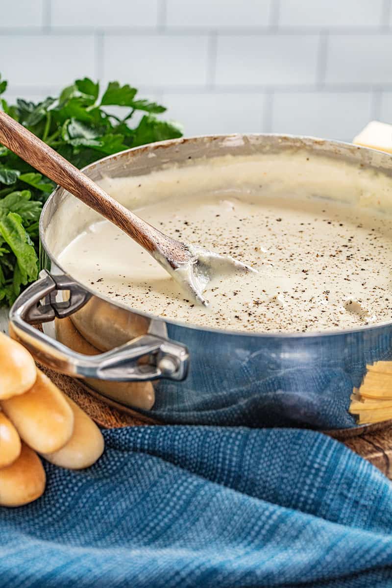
What's the depth of the pan handle located at (x=80, y=363) in this frame in cm? Just the number.
=> 66.1
what depth is pixel (x=72, y=449) at
In cm, please. Just the number.
=> 71.1
Please estimate how far the pan handle located at (x=80, y=363) lies from pixel (x=157, y=334). In cm, please. Just the number.
=> 5.0
Next: pixel (x=387, y=162) or pixel (x=133, y=443), which is closer to the camera?
=> pixel (x=133, y=443)
How far away does pixel (x=157, y=334) sit from the point where this was shot in cm? Just the number.
=> 68.6
